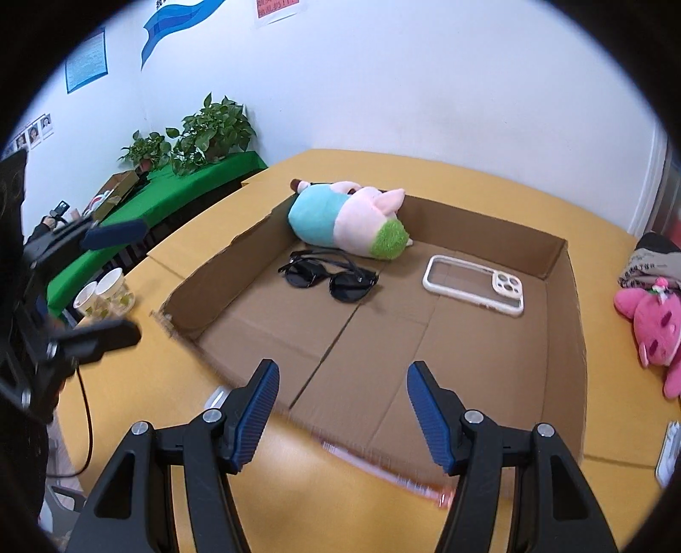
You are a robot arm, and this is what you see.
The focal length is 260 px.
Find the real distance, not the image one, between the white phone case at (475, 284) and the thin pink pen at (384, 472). 274 mm.
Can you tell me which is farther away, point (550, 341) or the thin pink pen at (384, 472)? Point (550, 341).
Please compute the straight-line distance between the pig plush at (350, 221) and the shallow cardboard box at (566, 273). 311 mm.
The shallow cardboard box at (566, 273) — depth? 254 mm.
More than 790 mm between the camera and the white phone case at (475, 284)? Nope.
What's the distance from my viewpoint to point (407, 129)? 738 mm.
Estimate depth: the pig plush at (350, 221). 348 mm.
